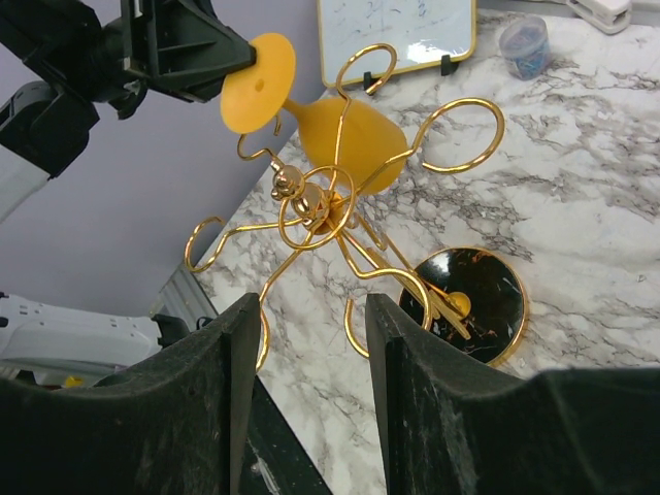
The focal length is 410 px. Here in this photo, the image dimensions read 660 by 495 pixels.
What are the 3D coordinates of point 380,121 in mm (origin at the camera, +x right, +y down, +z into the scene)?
(43, -116, 367)

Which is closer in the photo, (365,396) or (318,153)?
(318,153)

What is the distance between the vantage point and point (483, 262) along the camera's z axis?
0.48m

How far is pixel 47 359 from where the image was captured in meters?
0.49

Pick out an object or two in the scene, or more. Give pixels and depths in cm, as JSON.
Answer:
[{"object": "bowl", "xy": [347, 129], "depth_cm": 34.0}, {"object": "blue cup", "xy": [526, 45], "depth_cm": 52.6}, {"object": "rack", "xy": [310, 202], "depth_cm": 27.0}, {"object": "small whiteboard", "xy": [397, 26], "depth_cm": 66.9}]

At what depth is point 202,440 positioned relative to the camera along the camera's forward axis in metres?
0.08

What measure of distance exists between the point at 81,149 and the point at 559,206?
0.52 meters

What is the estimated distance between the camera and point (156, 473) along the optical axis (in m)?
0.06

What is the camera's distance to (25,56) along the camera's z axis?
13.14 inches

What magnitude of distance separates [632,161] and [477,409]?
525 mm

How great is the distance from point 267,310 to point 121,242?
1.121 feet

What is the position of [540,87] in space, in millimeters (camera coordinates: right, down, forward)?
(285, -221, 547)

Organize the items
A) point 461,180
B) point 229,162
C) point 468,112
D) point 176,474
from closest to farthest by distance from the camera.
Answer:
point 176,474 → point 461,180 → point 468,112 → point 229,162

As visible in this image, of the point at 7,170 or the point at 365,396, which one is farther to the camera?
the point at 365,396

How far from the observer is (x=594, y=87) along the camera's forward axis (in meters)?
0.50

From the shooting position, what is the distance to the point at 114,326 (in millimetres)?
550

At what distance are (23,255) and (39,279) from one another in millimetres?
59

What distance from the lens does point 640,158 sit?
0.44 meters
